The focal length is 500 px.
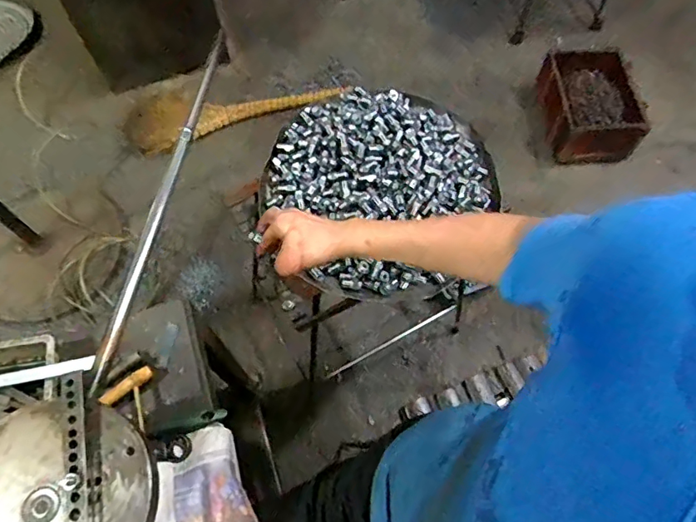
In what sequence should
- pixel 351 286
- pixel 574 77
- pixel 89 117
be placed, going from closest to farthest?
pixel 351 286 → pixel 574 77 → pixel 89 117

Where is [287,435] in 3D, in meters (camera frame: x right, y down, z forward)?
(-0.154, 0.441, 1.265)

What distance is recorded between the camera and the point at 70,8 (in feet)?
5.02

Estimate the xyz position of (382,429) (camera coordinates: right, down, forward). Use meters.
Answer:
(0.091, 0.437, 1.295)

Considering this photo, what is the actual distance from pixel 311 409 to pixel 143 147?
3.471 ft

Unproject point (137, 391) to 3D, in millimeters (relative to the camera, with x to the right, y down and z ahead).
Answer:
(-256, 159, 609)

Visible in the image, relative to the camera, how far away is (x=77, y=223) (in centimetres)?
152.3

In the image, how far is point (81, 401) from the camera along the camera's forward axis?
485 millimetres

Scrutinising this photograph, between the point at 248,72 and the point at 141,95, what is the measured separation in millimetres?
385

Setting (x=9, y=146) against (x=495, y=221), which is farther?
(x=9, y=146)

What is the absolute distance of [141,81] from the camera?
175.7 centimetres

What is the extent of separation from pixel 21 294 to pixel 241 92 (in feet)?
3.27

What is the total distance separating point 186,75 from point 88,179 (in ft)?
1.68

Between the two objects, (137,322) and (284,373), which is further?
(284,373)

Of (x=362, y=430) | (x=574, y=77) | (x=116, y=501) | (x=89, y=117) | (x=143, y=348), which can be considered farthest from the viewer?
(x=89, y=117)

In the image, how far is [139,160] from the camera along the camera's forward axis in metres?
1.68

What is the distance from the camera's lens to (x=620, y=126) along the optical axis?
62.70 inches

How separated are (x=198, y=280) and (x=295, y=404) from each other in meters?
0.47

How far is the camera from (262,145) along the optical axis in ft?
5.75

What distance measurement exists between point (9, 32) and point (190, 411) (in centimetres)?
203.8

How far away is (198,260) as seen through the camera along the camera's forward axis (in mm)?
1499

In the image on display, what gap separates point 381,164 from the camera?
0.81 m

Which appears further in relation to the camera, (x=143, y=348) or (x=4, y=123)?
(x=4, y=123)
